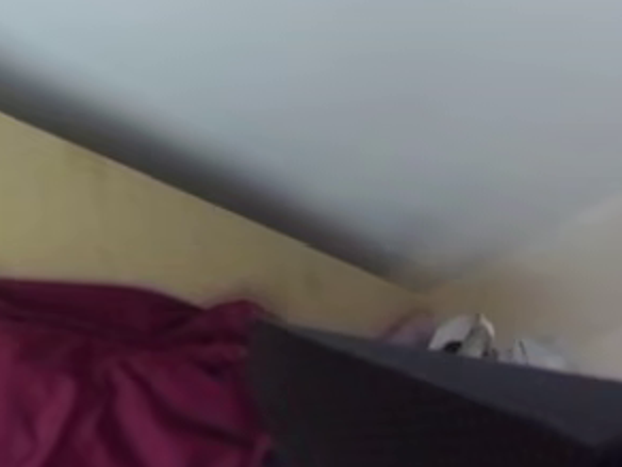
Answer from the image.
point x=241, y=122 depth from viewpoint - 75 centimeters
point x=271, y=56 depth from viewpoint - 67 centimeters
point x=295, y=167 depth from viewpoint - 85 centimeters
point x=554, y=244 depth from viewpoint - 127 centimeters
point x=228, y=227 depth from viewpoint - 68 centimeters
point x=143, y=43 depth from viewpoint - 61 centimeters
